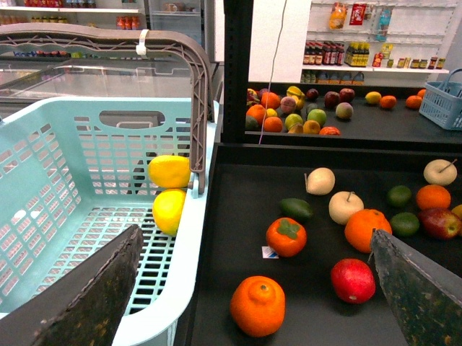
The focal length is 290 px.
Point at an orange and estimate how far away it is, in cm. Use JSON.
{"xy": [364, 221], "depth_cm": 62.6}
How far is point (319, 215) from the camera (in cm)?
75.2
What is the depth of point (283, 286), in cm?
56.3
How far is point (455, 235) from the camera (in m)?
0.675
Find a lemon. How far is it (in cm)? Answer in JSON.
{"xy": [167, 205], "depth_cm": 42.3}
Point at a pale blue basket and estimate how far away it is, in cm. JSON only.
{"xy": [76, 185], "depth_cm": 49.2}
